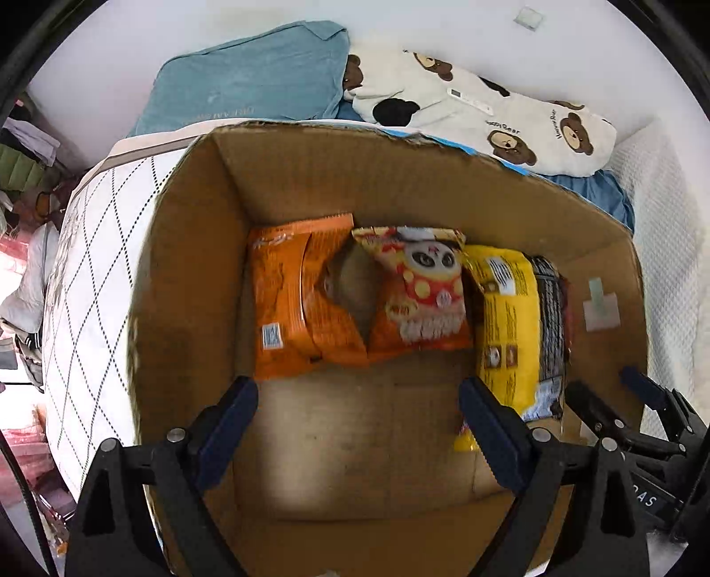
1. Locate a panda-print packet with one point.
[422, 293]
2. Which is further into the scene, the spot at pixel [552, 144] or the open cardboard box @ [187, 249]?
The spot at pixel [552, 144].
3. So how far away from us is the orange packet @ [284, 302] in this picture? Use cm.
16.3 cm.
4. Report the depth value at the spot at pixel [371, 463]. Use cm.
18.2 cm.
5. Where along the depth axis is the yellow packet @ [506, 320], counting from the camera? Use cm.
17.7 cm.
